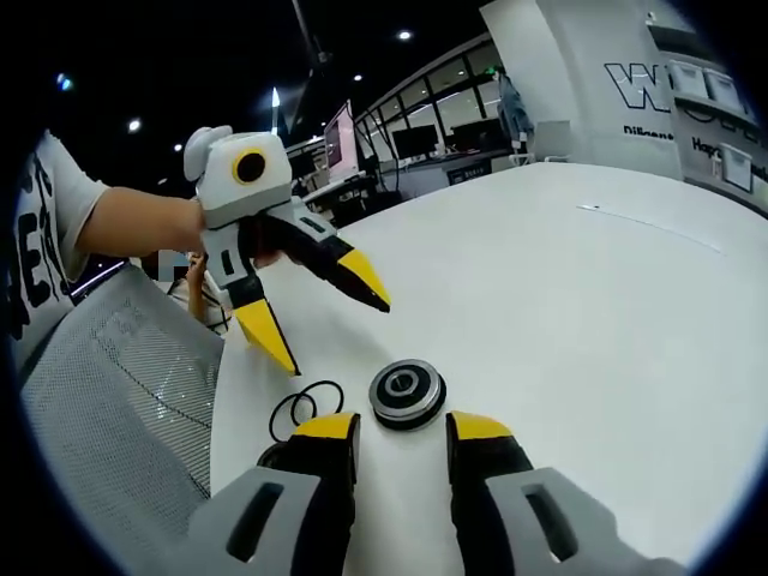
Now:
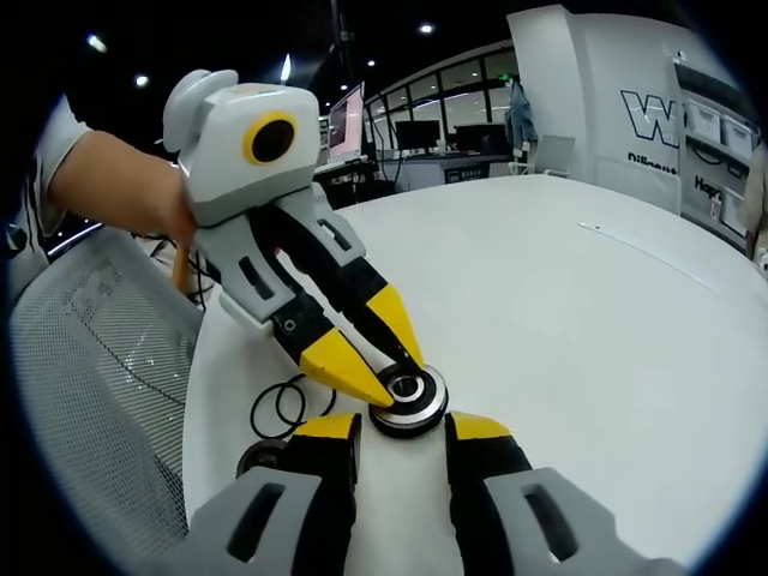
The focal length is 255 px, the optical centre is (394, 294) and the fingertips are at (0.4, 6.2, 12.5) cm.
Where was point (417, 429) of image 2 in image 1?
[414, 420]
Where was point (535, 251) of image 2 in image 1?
[532, 240]
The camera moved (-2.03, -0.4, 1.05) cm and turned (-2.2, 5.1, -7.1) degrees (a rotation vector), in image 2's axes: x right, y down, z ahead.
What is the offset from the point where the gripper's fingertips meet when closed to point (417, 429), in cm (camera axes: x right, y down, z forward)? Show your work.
Same point in image 1: (414, 420)
Lens distortion: small
With the camera's turn undone = (414, 420) rotated by (2.2, -5.1, 7.1) degrees = (376, 408)
Disparity in x = 376 − 417 = -41 px
Pixels from centre = 376 − 394 = -18 px
Depth = (focal length × move right − pixels from centre × move ahead) ÷ disparity = (255 × (-2.03) − (-18) × 1.05) ÷ (-41) = (-517.65 − (-18.9)) ÷ (-41) = -498.75 ÷ (-41) = 12.2 cm
Right of the camera ≈ 1.2 cm
Down from the camera ≈ 7.1 cm
Offset = (right, down, depth) − fingertips = (1.2, 7.1, 12.2) − (0.4, 6.2, 12.5) = (0.8, 0.9, -0.3) cm
Between the fingers? yes
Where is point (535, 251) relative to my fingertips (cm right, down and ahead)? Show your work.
Same point in image 1: (532, 240)
Lens distortion: large, but it mostly cancels out here
With the camera's turn undone = (532, 240) rotated by (2.2, -5.1, 7.1) degrees = (511, 248)
Disparity in x = 511 − 535 = -24 px
Pixels from centre = 511 − 394 = 117 px
Depth = (focal length × move right − pixels from centre × move ahead) ÷ disparity = (255 × (-2.03) − 117 × 1.05) ÷ (-24) = (-517.65 − 122.85) ÷ (-24) = -640.5 ÷ (-24) = 26.7 cm
Right of the camera ≈ 16.8 cm
Down from the camera ≈ -5.2 cm
Offset = (right, down, depth) − fingertips = (16.8, -5.2, 26.7) − (0.4, 6.2, 12.5) = (16.4, -11.4, 14.2) cm
Between the fingers? no
